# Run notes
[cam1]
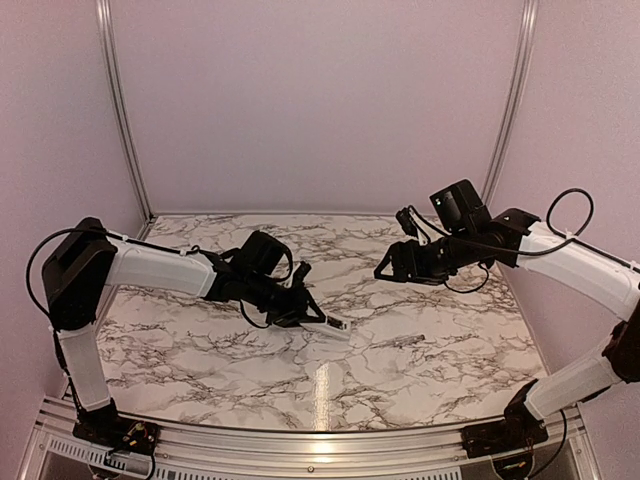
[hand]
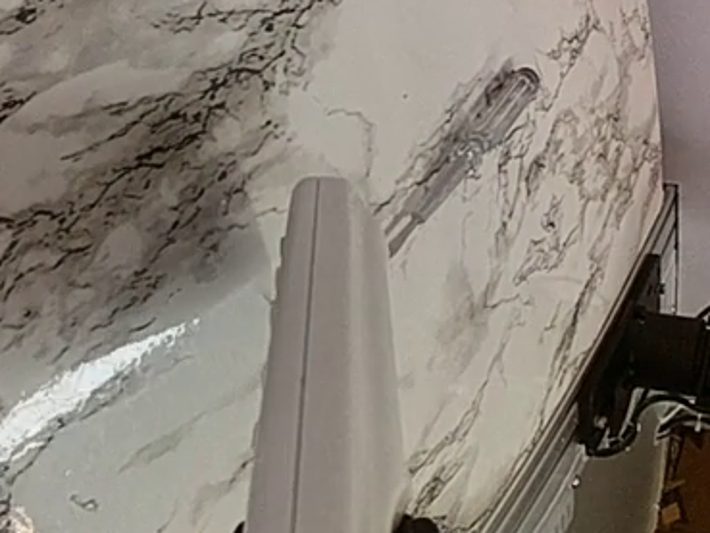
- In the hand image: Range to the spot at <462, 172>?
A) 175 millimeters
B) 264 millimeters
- B
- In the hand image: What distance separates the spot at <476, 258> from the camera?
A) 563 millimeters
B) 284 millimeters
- B
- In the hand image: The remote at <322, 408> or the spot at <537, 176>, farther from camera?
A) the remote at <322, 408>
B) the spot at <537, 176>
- B
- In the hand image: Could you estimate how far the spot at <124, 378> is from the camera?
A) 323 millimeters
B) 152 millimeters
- B
